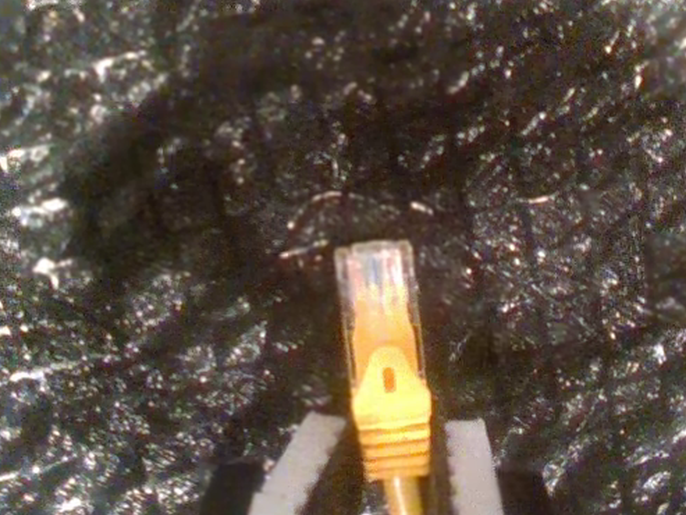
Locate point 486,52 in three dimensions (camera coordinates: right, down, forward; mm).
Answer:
(20, -29, 120)

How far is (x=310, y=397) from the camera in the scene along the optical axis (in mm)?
141

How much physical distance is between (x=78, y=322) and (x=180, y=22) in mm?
48

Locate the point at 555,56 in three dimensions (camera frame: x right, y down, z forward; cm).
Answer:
(3.0, -2.9, 12.0)

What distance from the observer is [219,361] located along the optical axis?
0.137m

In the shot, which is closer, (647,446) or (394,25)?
(394,25)

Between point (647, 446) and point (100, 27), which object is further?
point (647, 446)

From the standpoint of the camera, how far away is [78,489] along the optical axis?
144 mm

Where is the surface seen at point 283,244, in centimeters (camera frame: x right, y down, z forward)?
(-0.9, -0.2, 13.0)

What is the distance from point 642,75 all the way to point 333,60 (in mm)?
45

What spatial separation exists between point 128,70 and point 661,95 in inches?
3.00

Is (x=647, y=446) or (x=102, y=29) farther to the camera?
(x=647, y=446)

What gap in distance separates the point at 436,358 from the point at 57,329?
0.059m

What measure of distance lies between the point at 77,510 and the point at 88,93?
71mm

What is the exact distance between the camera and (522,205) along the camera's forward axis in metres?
0.129

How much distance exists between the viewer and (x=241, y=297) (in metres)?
0.133

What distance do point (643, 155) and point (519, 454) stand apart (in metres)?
0.056

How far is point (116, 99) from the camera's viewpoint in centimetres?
12.0

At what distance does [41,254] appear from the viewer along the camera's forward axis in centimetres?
12.8

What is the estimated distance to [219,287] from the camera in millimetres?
132

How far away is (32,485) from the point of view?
143mm
